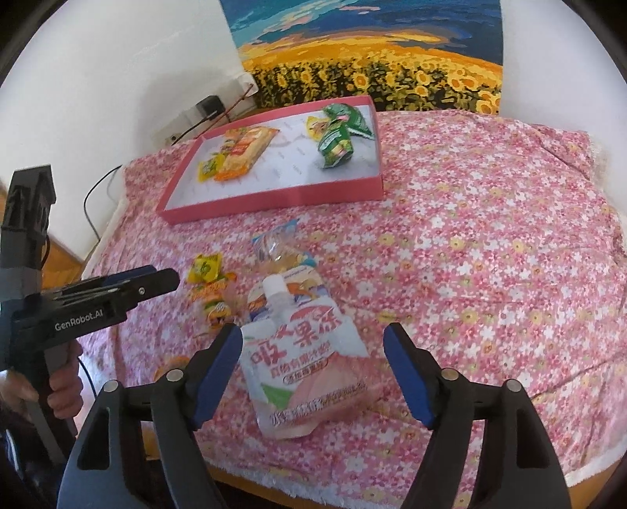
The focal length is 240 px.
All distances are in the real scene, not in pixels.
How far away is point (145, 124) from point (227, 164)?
290 millimetres

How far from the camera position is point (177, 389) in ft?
0.20

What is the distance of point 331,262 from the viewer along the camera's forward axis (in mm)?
194

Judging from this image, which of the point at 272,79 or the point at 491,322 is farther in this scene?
the point at 272,79

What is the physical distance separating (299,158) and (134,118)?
0.39m

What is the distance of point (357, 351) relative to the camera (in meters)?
0.12

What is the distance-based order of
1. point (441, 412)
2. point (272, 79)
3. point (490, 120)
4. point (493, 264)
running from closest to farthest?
point (441, 412) < point (493, 264) < point (490, 120) < point (272, 79)

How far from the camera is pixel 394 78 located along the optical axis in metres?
0.27

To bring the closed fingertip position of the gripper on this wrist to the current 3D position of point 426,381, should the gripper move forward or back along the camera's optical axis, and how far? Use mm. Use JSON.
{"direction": "back", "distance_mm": 62}

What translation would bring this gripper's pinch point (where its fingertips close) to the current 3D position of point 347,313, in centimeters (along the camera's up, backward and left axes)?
(0.0, -4.0, -2.3)

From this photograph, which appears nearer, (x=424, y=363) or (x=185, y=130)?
(x=424, y=363)

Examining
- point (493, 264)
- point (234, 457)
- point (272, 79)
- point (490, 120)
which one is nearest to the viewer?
point (234, 457)

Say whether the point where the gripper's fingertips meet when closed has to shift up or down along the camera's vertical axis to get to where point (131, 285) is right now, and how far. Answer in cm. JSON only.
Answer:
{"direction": "up", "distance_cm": 2.0}

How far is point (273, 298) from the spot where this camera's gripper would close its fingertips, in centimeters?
4.2

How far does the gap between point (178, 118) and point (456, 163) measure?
1.692ft

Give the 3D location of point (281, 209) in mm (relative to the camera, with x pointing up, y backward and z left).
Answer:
(55, -242, 33)

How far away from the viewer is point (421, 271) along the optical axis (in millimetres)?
171

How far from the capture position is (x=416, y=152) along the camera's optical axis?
238 mm

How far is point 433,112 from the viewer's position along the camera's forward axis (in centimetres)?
25.9

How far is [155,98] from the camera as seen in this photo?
1.070 ft

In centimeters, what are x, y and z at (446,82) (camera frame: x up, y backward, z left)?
(25.0, -22.6, -18.4)

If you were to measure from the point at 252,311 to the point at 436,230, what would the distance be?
0.16 metres

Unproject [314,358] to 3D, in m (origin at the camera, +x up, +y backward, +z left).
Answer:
(-0.053, -0.127, 0.000)

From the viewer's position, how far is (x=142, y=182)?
1.125ft

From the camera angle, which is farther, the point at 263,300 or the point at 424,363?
the point at 263,300

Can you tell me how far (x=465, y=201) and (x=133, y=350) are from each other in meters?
0.36

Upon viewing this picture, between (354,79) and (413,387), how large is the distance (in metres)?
0.42
